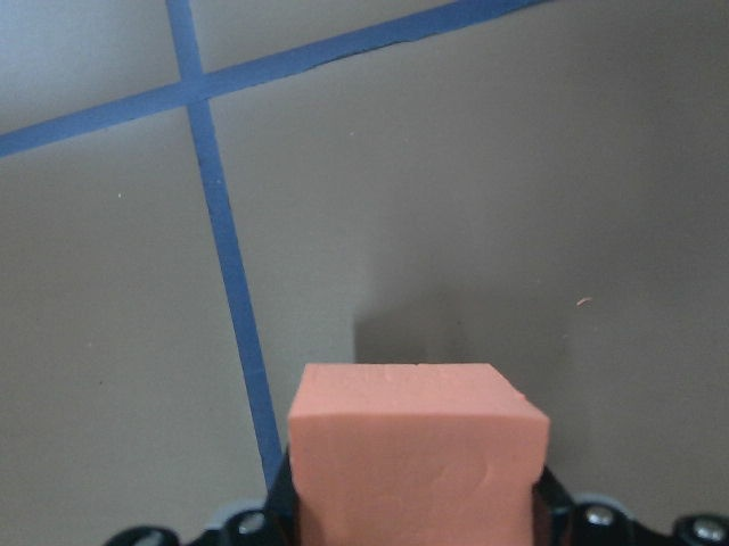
1. Which is the more distant of the point at <591, 512> and the point at <155, 422>?
a: the point at <591, 512> b: the point at <155, 422>
b
2. closer to camera: the point at <620, 52> or the point at <256, 329>?
a: the point at <620, 52> b: the point at <256, 329>
a
3. Distance, the point at <256, 329> to the point at <313, 436>?
a: 5 cm b: 10 cm
b
4. which is deeper the point at <695, 395> or the point at <313, 436>
a: the point at <313, 436> b: the point at <695, 395>
b
5. What is the distance between the camera and the point at <451, 507>?
a: 13 cm b: 42 cm c: 7 cm d: 23 cm
a
6. I want to know how far the point at <591, 512> is from the point at <695, 395>.
a: 10 cm b: 5 cm
a
